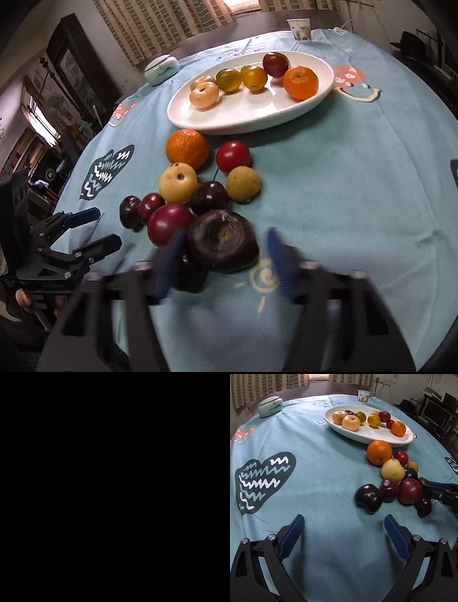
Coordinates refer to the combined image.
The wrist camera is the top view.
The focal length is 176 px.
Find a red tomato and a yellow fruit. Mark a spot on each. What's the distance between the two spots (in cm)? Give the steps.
Red tomato: pixel (234, 156), depth ~ 14.9 cm
Yellow fruit: pixel (178, 182), depth ~ 14.4 cm
Offset across the image ~ 5.2 cm
Depth offset = 14.9 - 14.4 = 0.5 cm
Distance = sqrt(offset across the image**2 + depth offset**2) = sqrt(5.2**2 + 0.5**2) = 5.2 cm
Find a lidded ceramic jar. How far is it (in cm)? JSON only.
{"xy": [161, 70], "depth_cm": 47.9}
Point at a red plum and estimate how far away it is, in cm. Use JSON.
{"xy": [169, 224], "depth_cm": 12.1}
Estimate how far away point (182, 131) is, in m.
0.172
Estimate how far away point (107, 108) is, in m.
1.293
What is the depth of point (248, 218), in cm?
13.6
